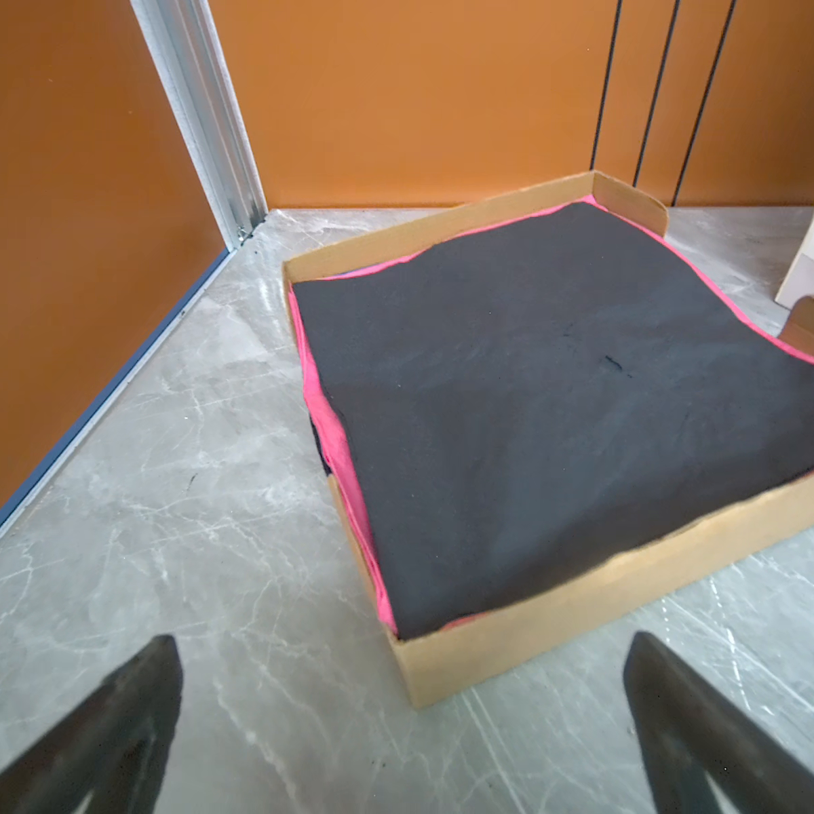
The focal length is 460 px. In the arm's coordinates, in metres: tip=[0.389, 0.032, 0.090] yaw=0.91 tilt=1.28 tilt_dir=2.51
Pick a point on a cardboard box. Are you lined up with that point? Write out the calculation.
Cardboard box: at (463, 654)
Going straight down, the gripper lands at: (426, 748)
Error right in the image: about 0.012 m
Error up in the image: about 0.013 m
Image right, in the arm's axes = (cos(yaw), sin(yaw)) = (cos(0.91), sin(0.91)) = (0.614, 0.790)
Image up, in the arm's axes = (-sin(yaw), cos(yaw)) = (-0.790, 0.614)
Move = error right * image right + error up * image up = 0.012 * (0.614, 0.790) + 0.013 * (-0.790, 0.614) = (-0.003, 0.017) m
Goal = tip + move = (0.389, 0.032) + (-0.003, 0.017) = (0.386, 0.049) m
Distance to move = sqrt((-0.003)^2 + 0.017^2) = 0.017 m
Lined up (within 0.02 m)? 0.017 < 0.02, so yes
